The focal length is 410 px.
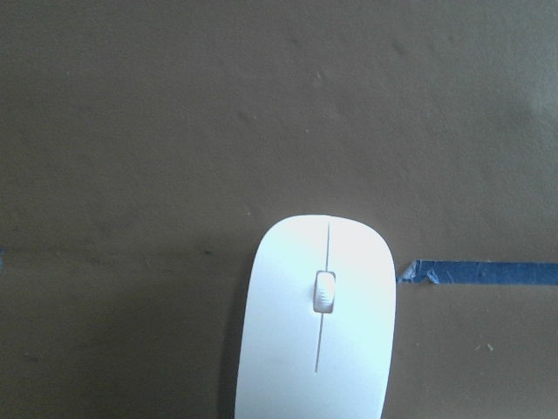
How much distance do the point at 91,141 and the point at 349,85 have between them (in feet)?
0.346

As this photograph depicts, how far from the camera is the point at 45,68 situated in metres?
0.158

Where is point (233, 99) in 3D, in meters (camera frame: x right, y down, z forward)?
(-0.018, -0.045, 0.161)

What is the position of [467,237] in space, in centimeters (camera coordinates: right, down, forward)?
(7.9, 1.1, 17.0)

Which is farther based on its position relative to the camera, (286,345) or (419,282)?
(419,282)

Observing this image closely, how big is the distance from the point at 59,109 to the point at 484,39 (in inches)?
6.72

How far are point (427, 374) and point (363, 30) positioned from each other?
14.8 cm

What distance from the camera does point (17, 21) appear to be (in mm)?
156

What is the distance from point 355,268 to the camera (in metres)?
0.152

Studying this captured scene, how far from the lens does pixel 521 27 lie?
0.525ft

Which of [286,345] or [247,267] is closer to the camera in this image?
[286,345]

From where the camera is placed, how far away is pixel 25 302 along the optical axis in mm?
170

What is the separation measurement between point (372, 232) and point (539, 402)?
114 mm

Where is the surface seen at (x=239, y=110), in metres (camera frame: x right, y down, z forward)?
(-0.016, -0.040, 0.162)

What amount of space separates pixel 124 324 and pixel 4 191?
0.238ft

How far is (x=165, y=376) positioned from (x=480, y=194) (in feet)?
0.507

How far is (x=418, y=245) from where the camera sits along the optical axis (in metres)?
0.170

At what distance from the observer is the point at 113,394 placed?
0.176 m

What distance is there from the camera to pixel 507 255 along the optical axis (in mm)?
172

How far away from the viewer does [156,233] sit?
0.168 meters

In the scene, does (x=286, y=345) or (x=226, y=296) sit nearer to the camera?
(x=286, y=345)
